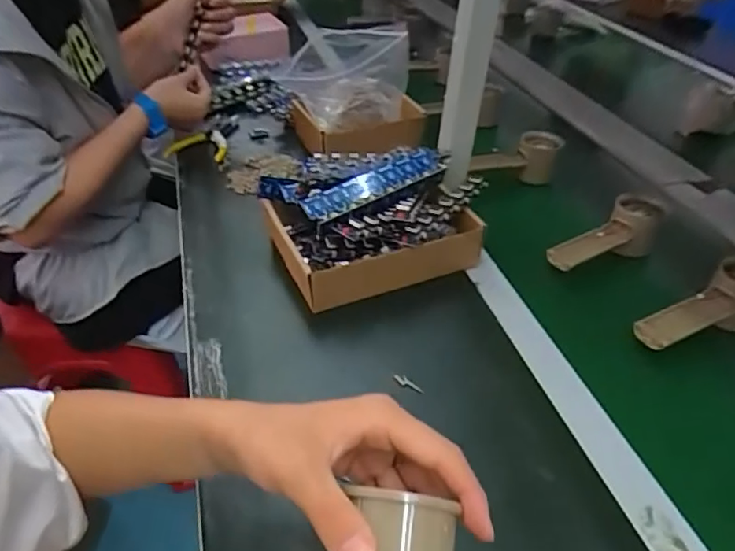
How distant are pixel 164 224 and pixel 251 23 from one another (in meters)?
0.535

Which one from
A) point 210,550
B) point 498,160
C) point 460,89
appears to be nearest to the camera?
point 210,550

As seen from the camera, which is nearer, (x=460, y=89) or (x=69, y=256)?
(x=460, y=89)

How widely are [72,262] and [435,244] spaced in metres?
0.584

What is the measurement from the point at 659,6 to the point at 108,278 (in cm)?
149.5

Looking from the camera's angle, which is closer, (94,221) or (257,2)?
(94,221)

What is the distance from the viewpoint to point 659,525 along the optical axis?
39.1 centimetres

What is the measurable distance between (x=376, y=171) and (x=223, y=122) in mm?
431

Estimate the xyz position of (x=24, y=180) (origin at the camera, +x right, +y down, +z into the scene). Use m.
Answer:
(-0.404, -0.110, 0.636)

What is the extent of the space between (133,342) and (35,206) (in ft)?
1.083

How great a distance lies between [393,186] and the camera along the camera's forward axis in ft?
1.850

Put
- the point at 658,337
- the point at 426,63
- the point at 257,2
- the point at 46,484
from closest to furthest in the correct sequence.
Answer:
the point at 46,484, the point at 658,337, the point at 426,63, the point at 257,2

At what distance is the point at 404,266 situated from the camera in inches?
22.29

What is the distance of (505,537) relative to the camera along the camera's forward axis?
38.5cm

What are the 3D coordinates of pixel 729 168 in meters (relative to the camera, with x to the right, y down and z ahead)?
(0.688, -0.199, 1.089)

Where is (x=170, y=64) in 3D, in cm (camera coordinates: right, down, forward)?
(-31.2, -33.0, 87.7)

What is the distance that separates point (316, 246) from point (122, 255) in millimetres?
427

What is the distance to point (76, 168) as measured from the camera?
754mm

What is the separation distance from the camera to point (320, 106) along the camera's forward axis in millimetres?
785

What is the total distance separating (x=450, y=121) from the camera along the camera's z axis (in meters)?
0.676

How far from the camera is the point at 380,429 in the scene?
0.825 ft

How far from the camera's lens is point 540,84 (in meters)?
1.178

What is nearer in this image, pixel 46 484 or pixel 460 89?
pixel 46 484
